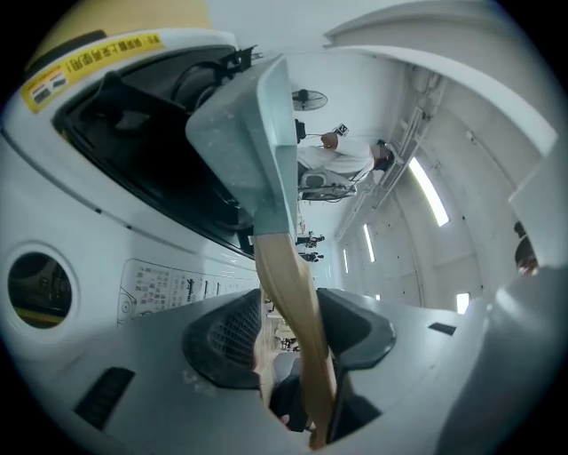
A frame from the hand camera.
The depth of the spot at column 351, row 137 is 2.5 m.
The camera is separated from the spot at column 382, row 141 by 2.5 m.
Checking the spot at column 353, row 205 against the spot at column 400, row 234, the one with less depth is the spot at column 400, row 234.
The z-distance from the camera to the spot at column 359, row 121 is 2.2 m.
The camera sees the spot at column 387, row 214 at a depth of 3.6 m.
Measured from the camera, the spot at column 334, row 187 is 0.8 m away.
